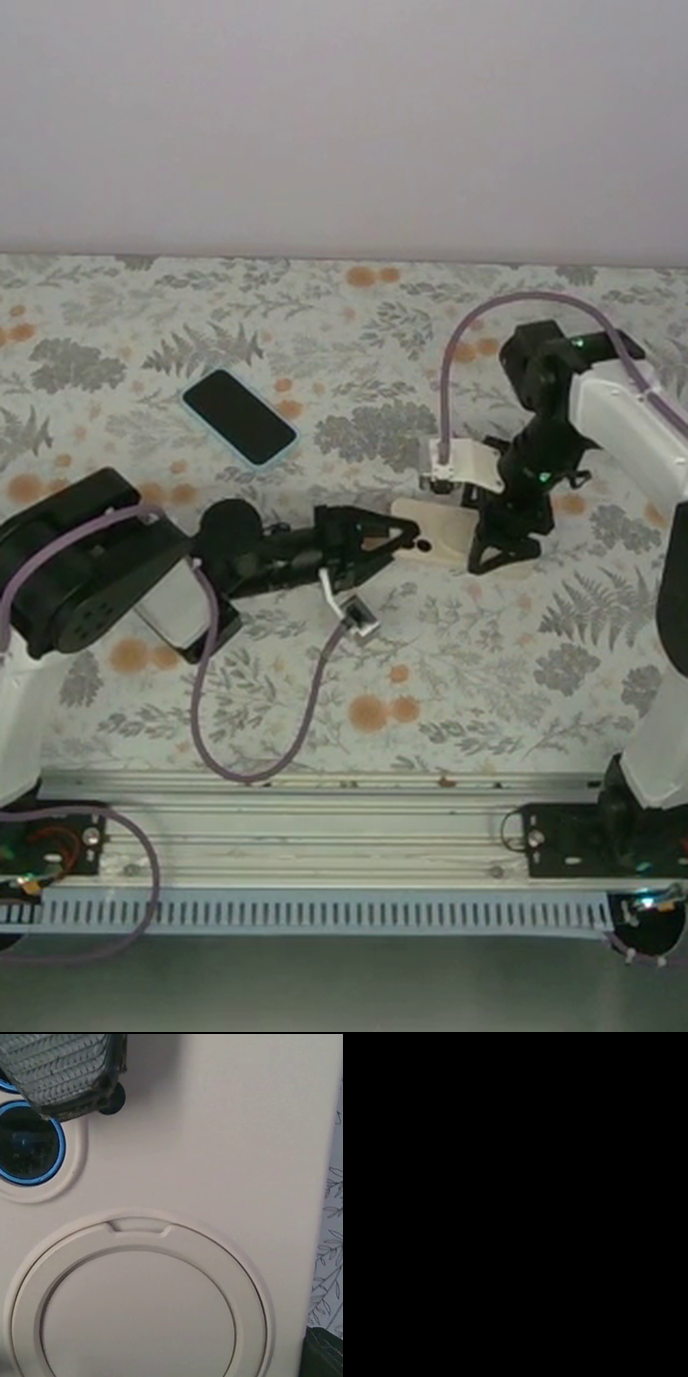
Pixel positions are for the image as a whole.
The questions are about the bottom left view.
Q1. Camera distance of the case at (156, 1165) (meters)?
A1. 0.074

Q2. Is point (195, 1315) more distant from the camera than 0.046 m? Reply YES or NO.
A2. YES

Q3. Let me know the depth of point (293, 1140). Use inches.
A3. 3.0

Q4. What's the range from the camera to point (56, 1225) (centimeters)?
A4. 7.5

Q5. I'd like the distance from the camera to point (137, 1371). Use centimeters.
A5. 8.2

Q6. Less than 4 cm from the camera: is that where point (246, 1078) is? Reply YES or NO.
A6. NO

